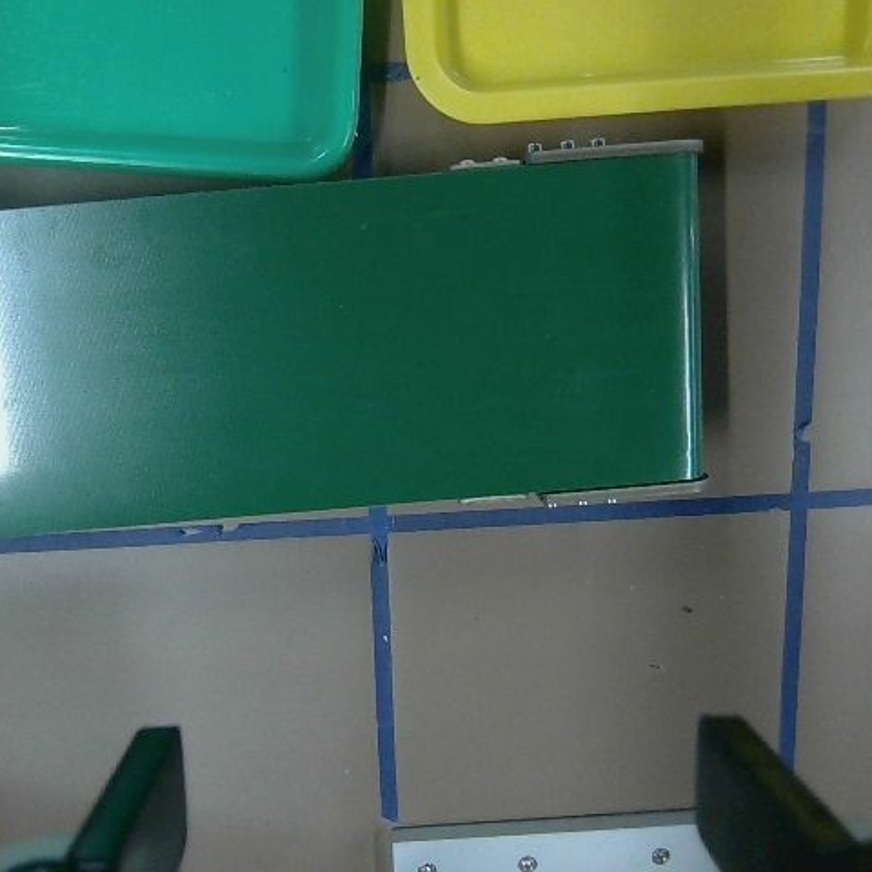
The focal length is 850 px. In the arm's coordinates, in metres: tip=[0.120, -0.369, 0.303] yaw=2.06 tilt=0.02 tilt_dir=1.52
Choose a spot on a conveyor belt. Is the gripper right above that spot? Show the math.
Conveyor belt: at (240, 344)
Going straight down, the gripper lands at: (392, 499)
Error right in the image ≈ -0.068 m
Error up in the image ≈ 0.074 m
Image right, in the arm's axes = (cos(yaw), sin(yaw)) = (cos(2.06), sin(2.06)) = (-0.470, 0.883)
Image up, in the arm's axes = (-sin(yaw), cos(yaw)) = (-0.883, -0.470)
Move = error right × image right + error up × image up = -0.068 × (-0.470, 0.883) + 0.074 × (-0.883, -0.470) = (-0.033, -0.095) m
Target = tip + move = (0.120, -0.369) + (-0.033, -0.095) = (0.087, -0.464) m
Length of the move = √((-0.033)² + (-0.095)²) = 0.101 m
Lined up (within 0.02 m)? 0.101 ≥ 0.02, so no
